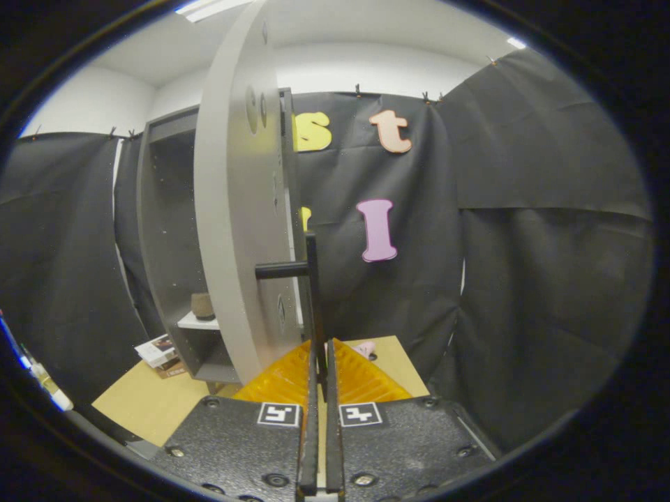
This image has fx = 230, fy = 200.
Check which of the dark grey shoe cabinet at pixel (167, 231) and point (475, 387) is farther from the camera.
Point (475, 387) is further.
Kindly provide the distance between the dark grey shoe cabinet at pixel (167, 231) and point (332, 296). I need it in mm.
I get 791mm.
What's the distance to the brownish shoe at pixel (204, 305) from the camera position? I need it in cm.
Roughly 48.1cm.
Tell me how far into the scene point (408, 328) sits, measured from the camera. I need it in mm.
About 1123mm.
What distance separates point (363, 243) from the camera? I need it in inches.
40.8in or so.
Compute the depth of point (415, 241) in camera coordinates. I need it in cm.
104.3cm from the camera.
